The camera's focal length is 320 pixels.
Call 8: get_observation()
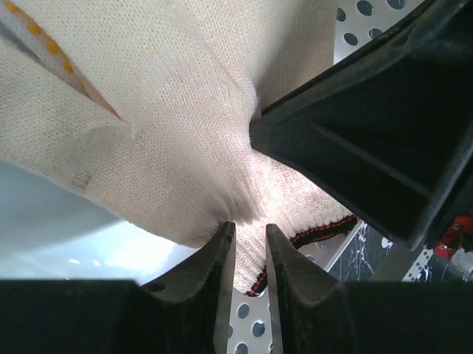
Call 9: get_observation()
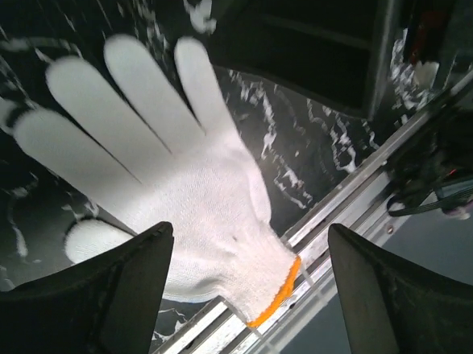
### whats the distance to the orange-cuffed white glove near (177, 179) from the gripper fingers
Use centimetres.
9.5 cm

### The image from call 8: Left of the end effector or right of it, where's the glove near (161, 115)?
left

